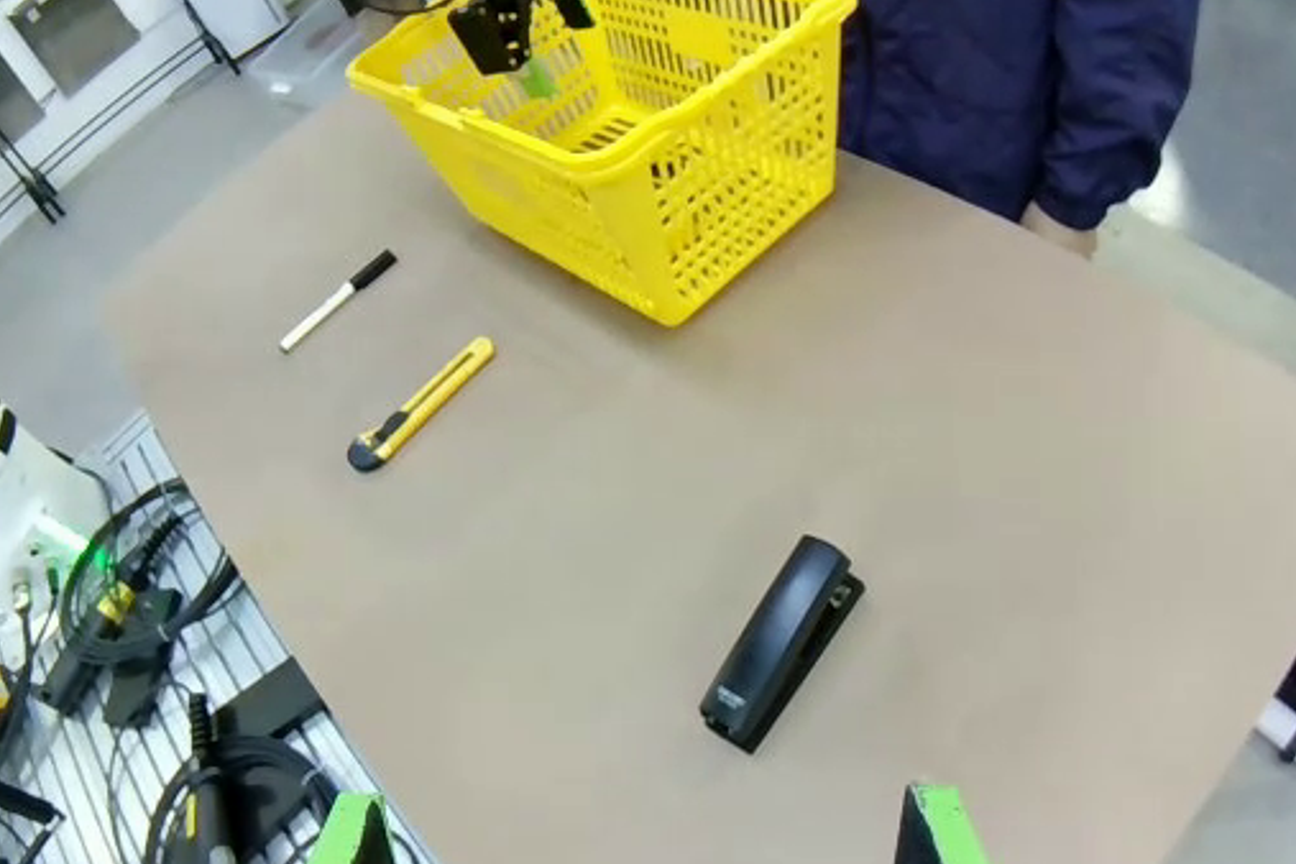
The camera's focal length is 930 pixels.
| depth at the yellow basket located at [678, 146] (centimetres) | 53.6 |
| the black stapler located at [816, 589] span (centimetres) | 11.5 |
| the black stapler located at [816, 589] distance from lens (centimetres) | 48.2 |
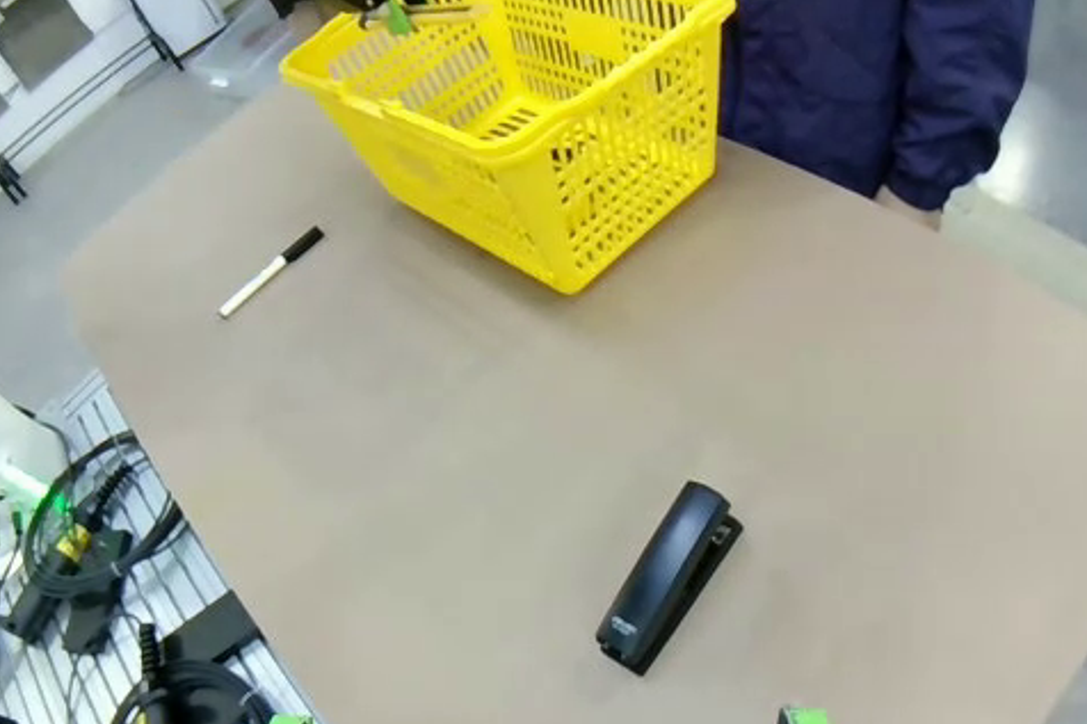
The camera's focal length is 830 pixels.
| depth at the yellow basket located at [546, 126] (centimetres) | 50.2 |
| the black stapler located at [699, 531] distance from lens (centimetres) | 48.3 |
